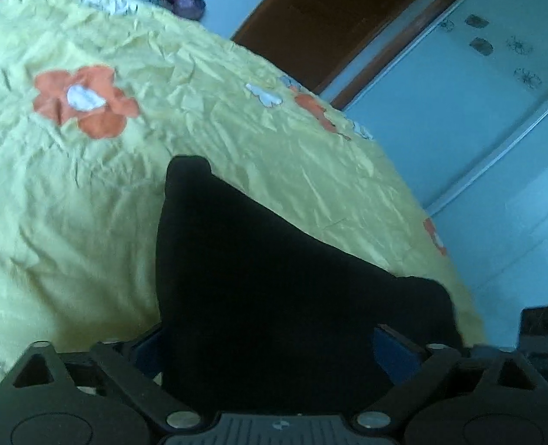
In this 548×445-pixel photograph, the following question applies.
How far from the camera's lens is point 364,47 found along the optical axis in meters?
2.24

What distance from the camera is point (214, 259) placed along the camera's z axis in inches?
6.31

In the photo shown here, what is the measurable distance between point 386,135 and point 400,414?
4.288ft

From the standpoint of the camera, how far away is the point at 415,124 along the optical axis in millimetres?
1122

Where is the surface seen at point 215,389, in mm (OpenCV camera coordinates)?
(-25, 70, 122)

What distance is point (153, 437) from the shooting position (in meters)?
0.05

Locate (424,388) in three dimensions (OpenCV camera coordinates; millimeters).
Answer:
(38, 41, 67)

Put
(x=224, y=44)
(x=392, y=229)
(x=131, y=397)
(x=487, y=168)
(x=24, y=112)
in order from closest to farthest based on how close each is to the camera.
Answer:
(x=131, y=397), (x=24, y=112), (x=392, y=229), (x=224, y=44), (x=487, y=168)

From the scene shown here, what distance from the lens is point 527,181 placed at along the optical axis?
69.8 cm

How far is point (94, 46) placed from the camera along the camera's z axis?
0.25 meters

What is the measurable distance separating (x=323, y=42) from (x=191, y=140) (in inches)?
95.01

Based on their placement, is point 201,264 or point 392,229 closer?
point 201,264

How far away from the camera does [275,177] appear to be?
30.3 centimetres

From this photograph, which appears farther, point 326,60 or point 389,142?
point 326,60

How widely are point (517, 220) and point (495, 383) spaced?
884mm

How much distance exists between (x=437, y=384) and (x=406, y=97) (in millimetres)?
1364

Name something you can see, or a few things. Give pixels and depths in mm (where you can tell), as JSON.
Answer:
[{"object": "white wardrobe", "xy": [523, 133], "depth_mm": 735}, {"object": "yellow bedspread", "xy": [45, 202], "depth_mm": 135}, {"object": "folded black pants", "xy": [275, 289]}, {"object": "brown door", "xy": [327, 16], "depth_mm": 2047}]

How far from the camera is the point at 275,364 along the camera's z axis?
149 millimetres
